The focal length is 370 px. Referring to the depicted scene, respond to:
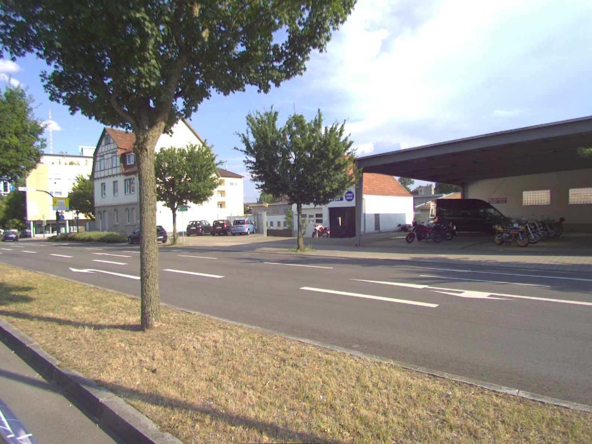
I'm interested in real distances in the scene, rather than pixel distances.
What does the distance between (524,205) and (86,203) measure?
170 ft

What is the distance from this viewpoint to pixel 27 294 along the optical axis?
7.44 m

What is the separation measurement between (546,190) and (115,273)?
33868mm

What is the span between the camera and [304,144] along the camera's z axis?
18.0 m

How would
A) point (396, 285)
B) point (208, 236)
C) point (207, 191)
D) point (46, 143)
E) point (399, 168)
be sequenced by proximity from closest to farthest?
point (396, 285)
point (46, 143)
point (399, 168)
point (207, 191)
point (208, 236)

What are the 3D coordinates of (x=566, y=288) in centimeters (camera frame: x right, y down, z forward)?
(591, 141, 821)

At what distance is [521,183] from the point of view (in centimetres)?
3292

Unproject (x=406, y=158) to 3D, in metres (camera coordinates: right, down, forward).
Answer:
(5.61, -3.14, 18.98)

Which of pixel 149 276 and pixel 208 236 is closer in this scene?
pixel 149 276

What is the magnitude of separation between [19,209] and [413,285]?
9265cm

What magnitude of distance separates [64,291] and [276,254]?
11.8m

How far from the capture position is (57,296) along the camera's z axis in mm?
7125

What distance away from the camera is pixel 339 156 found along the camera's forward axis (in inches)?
677

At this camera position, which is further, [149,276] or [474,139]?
[474,139]

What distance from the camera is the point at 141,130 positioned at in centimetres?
425

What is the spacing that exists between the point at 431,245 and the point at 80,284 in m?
17.0

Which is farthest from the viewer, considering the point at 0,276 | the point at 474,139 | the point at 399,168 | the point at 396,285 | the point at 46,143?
the point at 399,168

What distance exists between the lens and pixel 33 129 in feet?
40.7

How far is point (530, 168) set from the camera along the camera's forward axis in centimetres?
2580

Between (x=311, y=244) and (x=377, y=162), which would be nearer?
(x=377, y=162)

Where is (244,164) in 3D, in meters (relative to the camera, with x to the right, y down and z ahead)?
(-2.92, -3.17, 20.69)

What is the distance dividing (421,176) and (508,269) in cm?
1616

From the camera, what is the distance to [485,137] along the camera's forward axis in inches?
669
